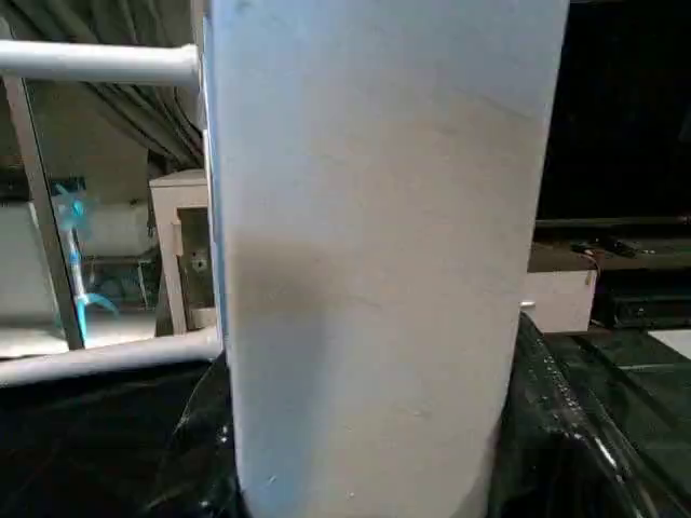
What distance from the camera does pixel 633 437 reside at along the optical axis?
40.5 cm

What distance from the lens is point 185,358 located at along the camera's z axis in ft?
1.850

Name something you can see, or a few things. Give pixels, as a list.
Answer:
- thick white tube [389, 270]

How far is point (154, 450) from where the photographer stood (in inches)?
15.97
